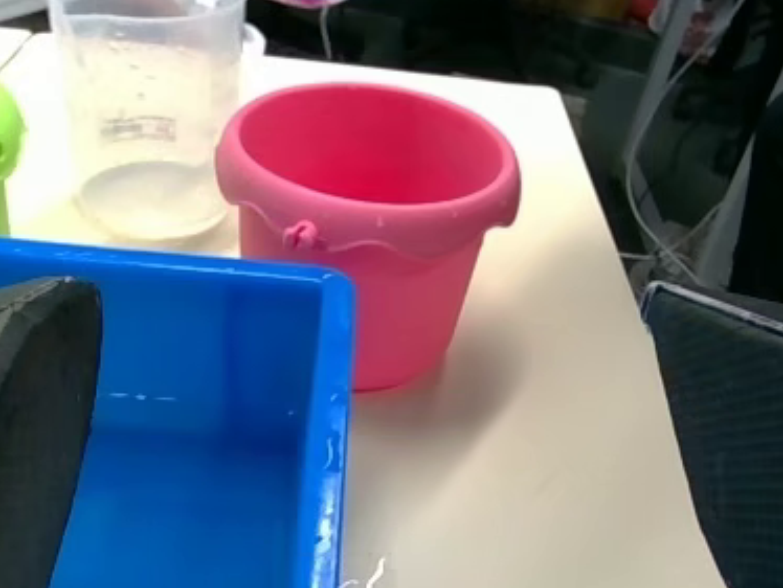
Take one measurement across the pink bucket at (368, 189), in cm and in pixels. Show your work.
Physical span ≈ 11.4 cm
Edge pixels: (286, 91), (462, 301)
Span in pixels = sqrt((462 - 286)^2 + (301 - 91)^2) = 274 px
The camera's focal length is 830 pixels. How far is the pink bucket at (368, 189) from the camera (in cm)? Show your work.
Distance from the camera = focal length * physical span / span in pixels = 830 * 11.4 / 274 = 34.5 cm
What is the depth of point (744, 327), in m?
0.077
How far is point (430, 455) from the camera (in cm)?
30.9
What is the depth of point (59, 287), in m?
0.083
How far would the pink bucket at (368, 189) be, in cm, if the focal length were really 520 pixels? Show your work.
Distance from the camera = focal length * physical span / span in pixels = 520 * 11.4 / 274 = 21.6 cm
